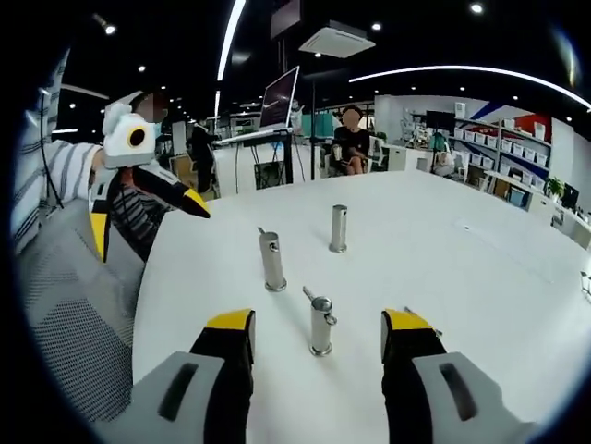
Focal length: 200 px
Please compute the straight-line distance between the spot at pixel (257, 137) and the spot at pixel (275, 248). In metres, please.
About 0.519 metres
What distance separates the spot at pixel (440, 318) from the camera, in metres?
About 0.155 metres
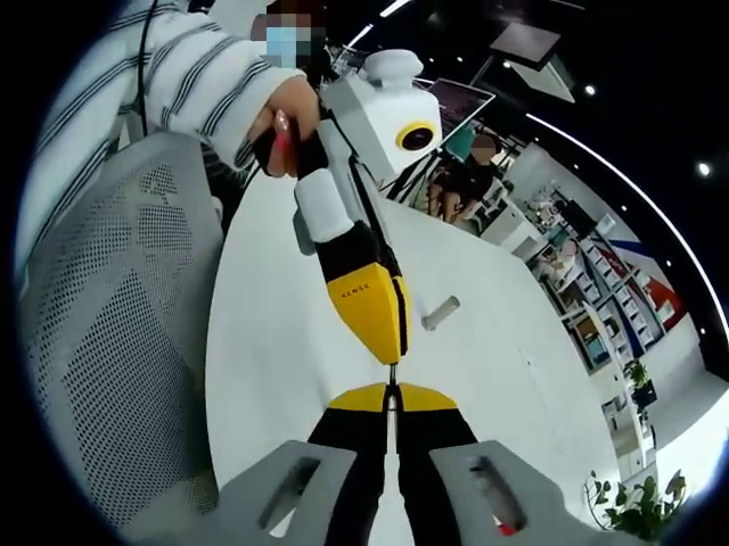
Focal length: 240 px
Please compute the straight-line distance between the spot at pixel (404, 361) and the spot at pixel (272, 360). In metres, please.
About 0.162 metres
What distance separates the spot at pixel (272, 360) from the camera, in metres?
About 0.208 metres
